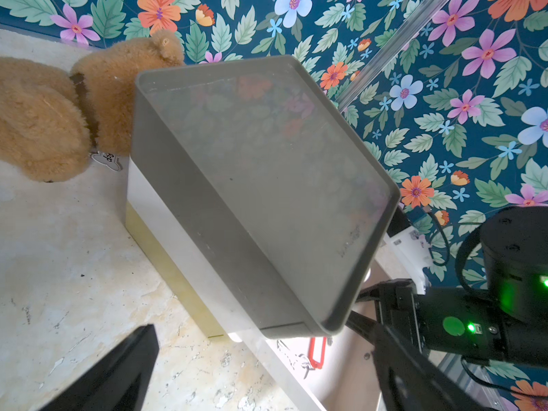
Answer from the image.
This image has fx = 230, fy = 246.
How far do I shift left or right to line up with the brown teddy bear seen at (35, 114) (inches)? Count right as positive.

-8.1

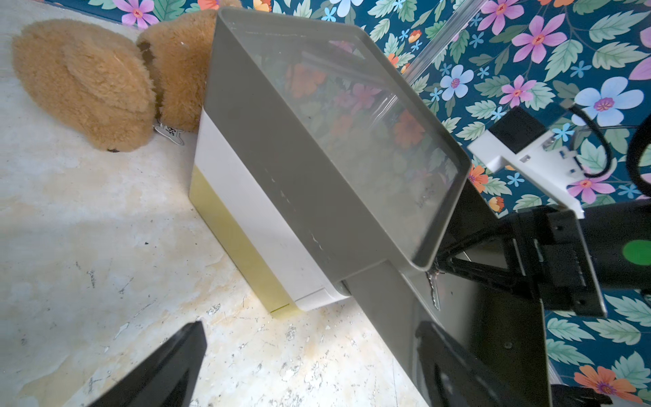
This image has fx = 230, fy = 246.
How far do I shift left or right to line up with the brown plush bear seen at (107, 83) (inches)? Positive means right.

-7.5

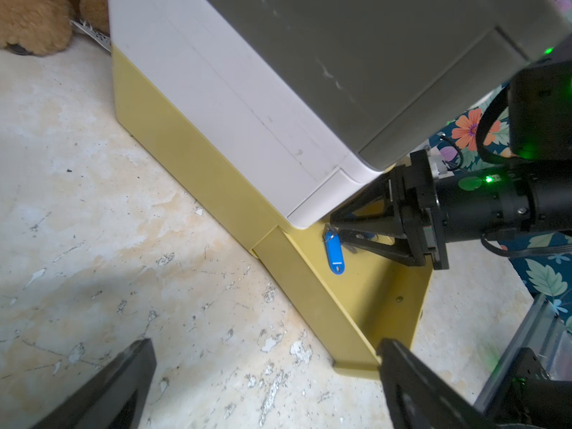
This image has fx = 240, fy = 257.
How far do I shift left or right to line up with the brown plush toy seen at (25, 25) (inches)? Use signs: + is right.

-7.8

